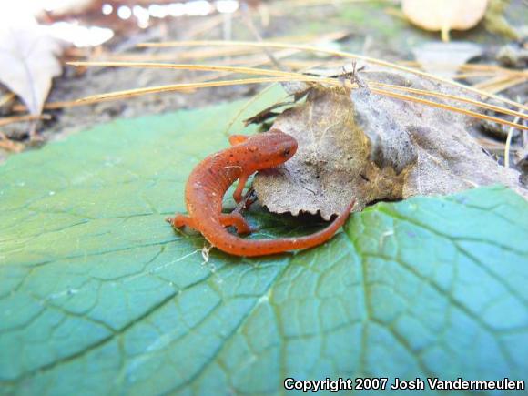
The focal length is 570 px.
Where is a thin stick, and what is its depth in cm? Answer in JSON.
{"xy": [509, 143], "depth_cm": 14.2}
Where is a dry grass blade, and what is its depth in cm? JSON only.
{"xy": [187, 67], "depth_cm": 15.0}
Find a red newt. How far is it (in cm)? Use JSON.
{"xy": [225, 177], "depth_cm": 13.9}
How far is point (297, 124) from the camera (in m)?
0.138
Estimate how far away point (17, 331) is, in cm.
9.8
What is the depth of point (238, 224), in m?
0.123
